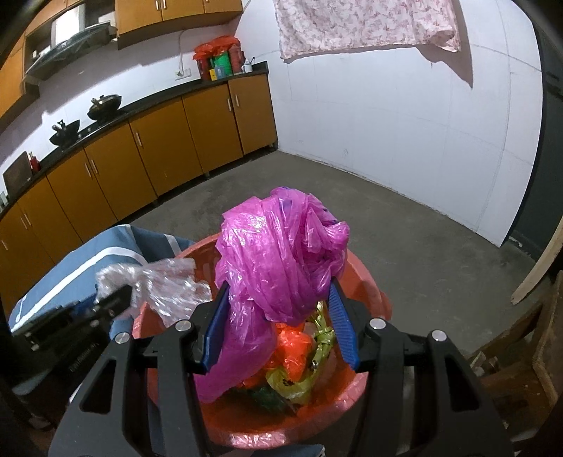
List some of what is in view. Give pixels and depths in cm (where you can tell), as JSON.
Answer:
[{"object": "pale plank", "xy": [538, 264]}, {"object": "bunched magenta plastic bag", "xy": [277, 253], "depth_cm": 9.8}, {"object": "yellow-green bag", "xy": [290, 386], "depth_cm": 20.5}]

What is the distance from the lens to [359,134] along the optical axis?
1163 millimetres

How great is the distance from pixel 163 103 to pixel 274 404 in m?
1.624

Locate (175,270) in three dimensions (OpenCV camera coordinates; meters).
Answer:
(-0.097, 0.038, 0.178)

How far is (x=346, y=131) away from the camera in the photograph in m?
1.226

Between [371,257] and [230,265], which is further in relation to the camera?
[371,257]

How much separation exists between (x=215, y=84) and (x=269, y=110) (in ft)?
1.732

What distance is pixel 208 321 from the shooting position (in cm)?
7.8

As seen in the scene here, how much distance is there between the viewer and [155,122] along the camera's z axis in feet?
3.808

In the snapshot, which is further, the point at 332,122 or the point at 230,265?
the point at 332,122

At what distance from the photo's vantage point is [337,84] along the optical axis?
1.054 metres

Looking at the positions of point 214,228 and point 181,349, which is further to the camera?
point 214,228

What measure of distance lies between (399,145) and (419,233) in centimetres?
48.4

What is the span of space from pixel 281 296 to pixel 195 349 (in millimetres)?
47

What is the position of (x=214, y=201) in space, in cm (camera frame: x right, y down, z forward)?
(-44.2, -17.6, 135.9)

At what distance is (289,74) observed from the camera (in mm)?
1283

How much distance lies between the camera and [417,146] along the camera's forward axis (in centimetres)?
89.1

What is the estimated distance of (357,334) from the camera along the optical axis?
0.228ft
